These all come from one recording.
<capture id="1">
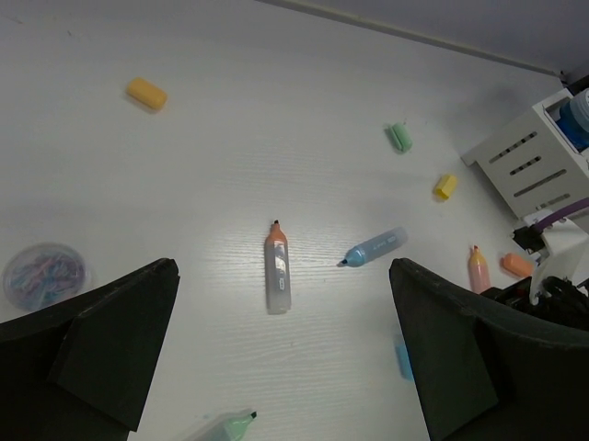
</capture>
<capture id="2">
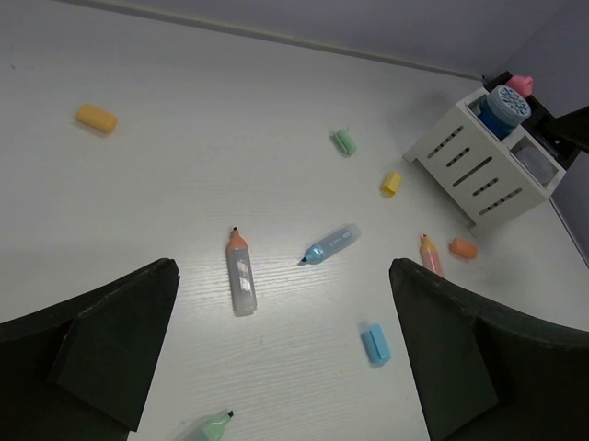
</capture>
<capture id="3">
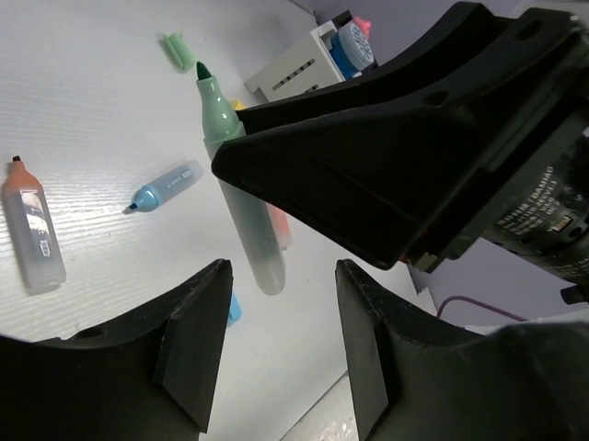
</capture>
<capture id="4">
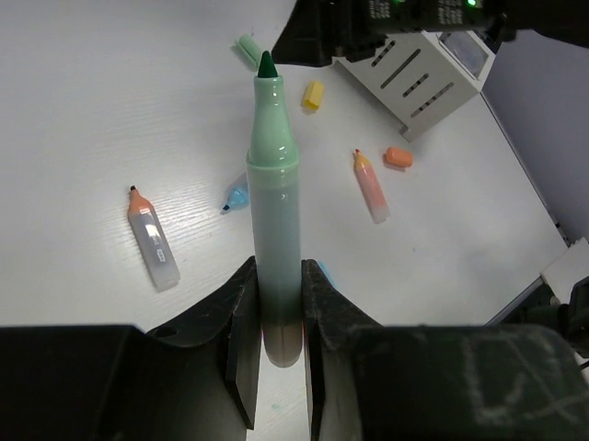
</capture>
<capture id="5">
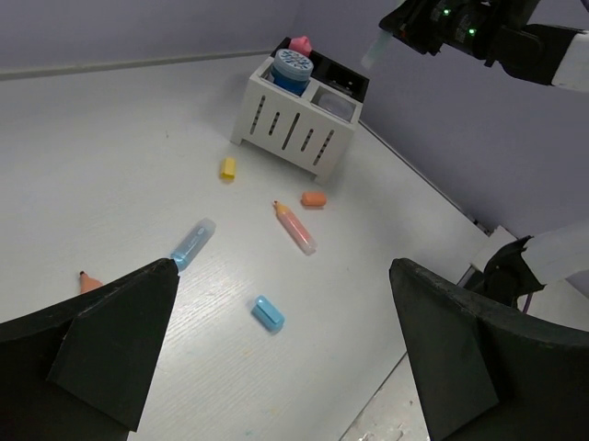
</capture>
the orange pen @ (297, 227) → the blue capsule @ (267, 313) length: 16 cm
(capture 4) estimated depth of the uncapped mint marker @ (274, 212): 10 cm
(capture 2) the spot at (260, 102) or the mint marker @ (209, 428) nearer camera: the mint marker @ (209, 428)
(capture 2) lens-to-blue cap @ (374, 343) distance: 43 cm
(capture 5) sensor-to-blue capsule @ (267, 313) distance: 45 cm
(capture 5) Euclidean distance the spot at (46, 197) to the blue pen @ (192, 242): 19 cm
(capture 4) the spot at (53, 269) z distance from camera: 30 cm
